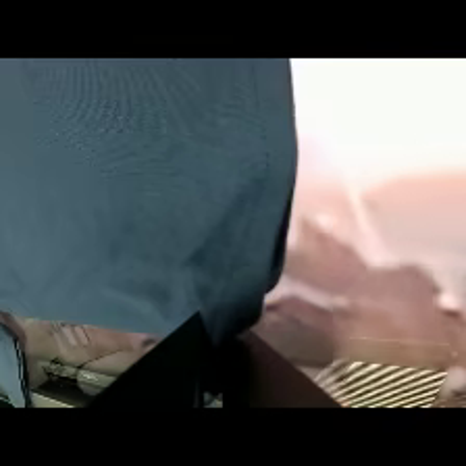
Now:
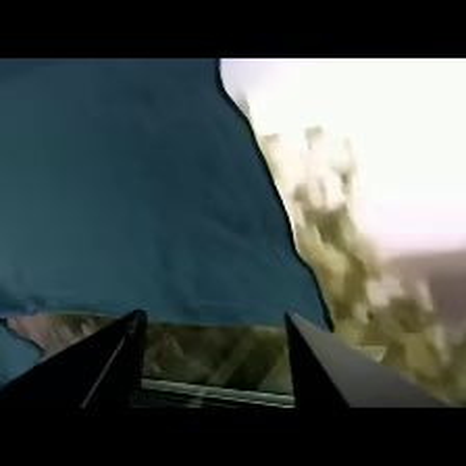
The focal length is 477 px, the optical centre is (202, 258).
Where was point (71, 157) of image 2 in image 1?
out of view
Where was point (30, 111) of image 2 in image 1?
out of view
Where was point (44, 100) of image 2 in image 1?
out of view
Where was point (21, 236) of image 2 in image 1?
out of view
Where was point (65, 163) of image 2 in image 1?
out of view
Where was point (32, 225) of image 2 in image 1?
out of view
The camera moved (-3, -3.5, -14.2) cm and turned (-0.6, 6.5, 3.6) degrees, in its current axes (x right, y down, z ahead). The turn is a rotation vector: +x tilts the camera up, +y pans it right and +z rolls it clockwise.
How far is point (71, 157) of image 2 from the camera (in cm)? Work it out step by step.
In image 1: out of view, so can't triangulate
Depth by eye ~ 34.9 cm
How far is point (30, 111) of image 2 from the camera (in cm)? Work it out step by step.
In image 1: out of view, so can't triangulate
Depth by eye ~ 34.4 cm
